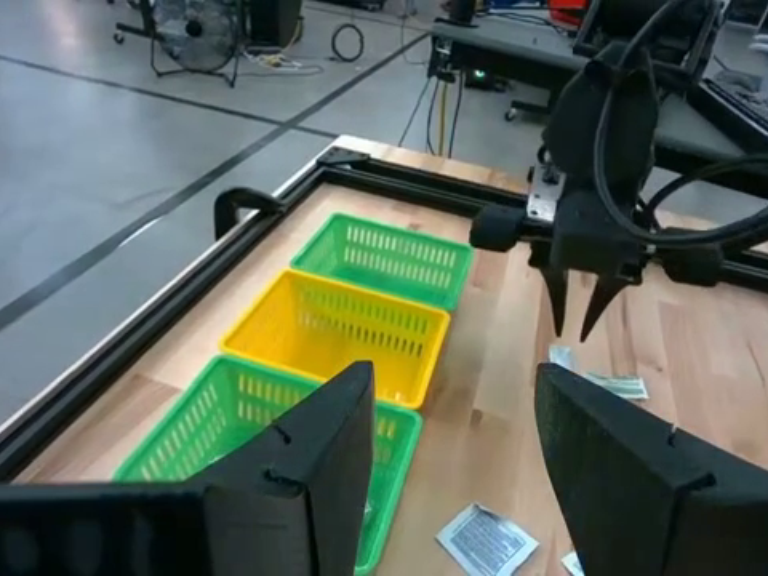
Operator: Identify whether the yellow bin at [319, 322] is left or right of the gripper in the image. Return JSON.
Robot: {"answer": "left"}
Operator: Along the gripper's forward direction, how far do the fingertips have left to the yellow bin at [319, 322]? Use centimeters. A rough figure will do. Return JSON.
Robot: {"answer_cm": 34}
